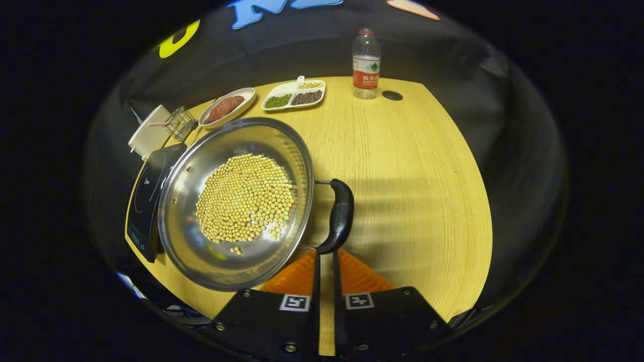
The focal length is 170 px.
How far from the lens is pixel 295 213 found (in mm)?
207

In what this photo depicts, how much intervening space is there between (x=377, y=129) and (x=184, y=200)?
394 millimetres

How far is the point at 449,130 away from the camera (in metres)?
0.252

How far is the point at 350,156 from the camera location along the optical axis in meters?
0.248

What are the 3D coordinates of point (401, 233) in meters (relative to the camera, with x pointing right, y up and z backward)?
(0.099, -0.069, -0.180)

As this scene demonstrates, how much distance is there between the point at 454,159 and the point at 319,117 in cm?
28.2

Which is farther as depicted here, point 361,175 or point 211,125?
point 211,125

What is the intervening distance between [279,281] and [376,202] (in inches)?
6.35

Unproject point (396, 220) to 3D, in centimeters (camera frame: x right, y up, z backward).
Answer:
(9.5, -5.2, -18.9)

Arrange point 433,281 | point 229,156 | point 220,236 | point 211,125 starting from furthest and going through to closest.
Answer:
point 211,125 → point 229,156 → point 220,236 → point 433,281

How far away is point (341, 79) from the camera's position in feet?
1.313

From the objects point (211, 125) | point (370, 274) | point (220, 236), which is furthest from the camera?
point (211, 125)

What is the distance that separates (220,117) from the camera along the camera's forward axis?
35.5cm

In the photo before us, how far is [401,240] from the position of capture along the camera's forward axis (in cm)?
17.5

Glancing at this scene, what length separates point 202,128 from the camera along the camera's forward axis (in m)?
0.382

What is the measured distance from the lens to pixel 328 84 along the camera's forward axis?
15.27 inches

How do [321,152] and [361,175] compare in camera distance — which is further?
[321,152]

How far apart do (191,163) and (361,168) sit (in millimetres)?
310

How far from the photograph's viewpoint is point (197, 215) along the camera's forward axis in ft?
0.726

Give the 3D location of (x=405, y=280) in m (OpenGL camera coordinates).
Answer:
(0.102, -0.134, -0.147)

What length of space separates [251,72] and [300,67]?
0.587 ft

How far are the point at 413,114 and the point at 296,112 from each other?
26.6 cm

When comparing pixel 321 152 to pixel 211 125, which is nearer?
pixel 321 152
